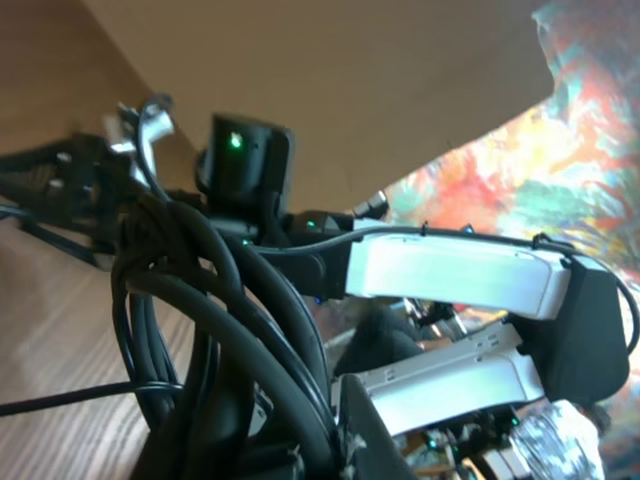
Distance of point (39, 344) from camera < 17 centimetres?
No
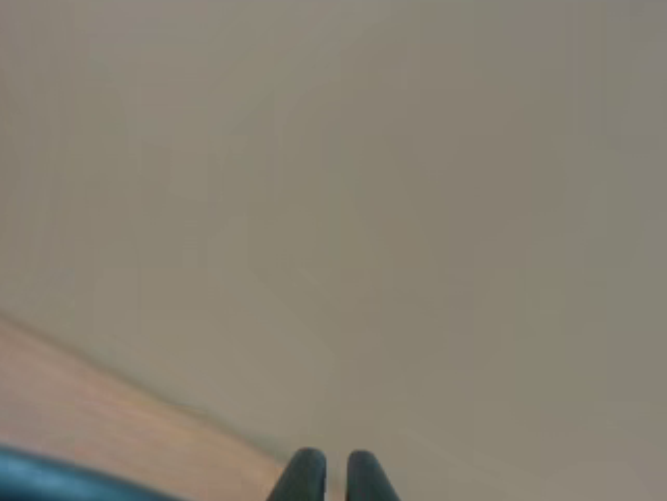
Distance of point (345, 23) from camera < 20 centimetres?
No
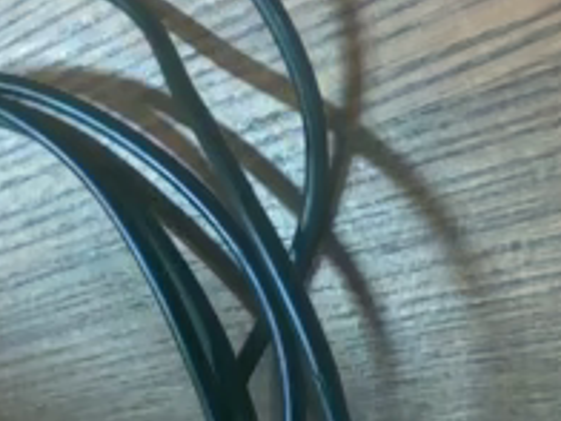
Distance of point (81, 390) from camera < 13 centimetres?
No
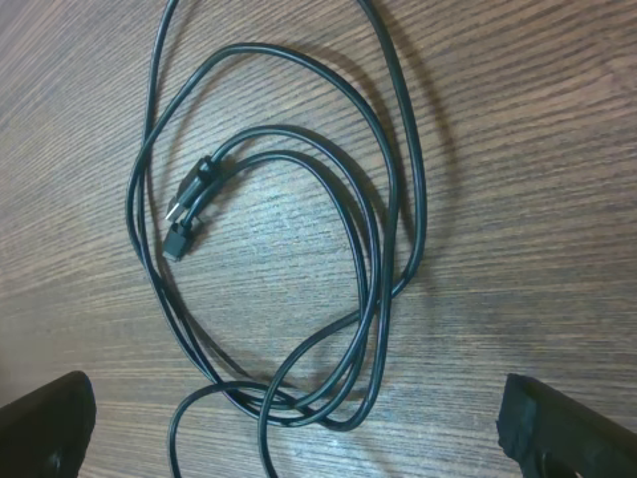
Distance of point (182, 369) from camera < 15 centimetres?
No
